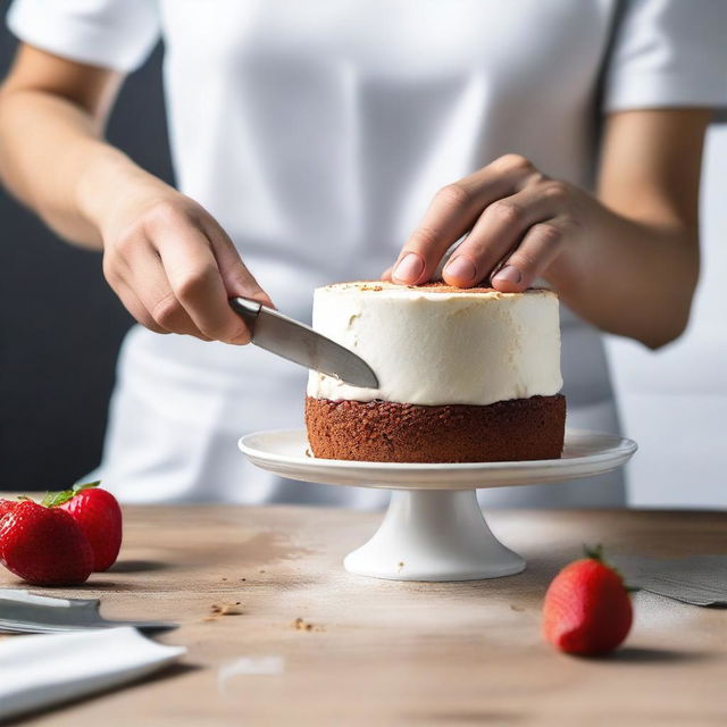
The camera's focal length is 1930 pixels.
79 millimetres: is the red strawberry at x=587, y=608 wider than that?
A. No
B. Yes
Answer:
A
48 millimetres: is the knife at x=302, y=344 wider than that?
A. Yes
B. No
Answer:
B
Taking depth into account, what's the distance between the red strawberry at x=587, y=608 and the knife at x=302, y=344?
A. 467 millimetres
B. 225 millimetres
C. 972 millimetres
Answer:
B
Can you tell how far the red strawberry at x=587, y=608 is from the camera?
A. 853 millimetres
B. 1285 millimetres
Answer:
A
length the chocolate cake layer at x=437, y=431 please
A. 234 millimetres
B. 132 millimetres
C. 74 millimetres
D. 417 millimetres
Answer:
B
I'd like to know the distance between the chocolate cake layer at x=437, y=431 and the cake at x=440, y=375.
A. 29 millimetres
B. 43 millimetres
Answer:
A
